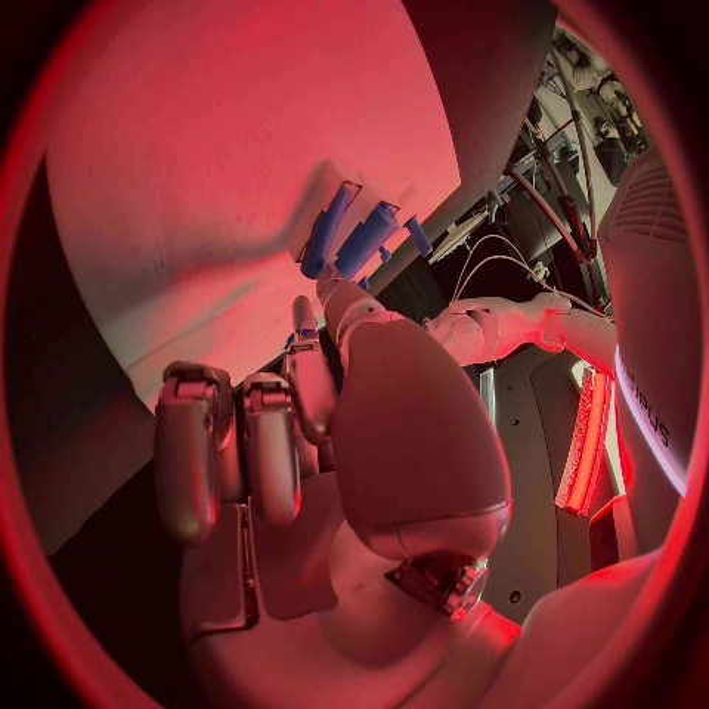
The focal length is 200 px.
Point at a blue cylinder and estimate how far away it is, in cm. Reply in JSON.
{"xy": [380, 225], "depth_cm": 12.3}
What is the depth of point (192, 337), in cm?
11.7
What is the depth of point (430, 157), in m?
0.136
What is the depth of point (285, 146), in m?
0.063
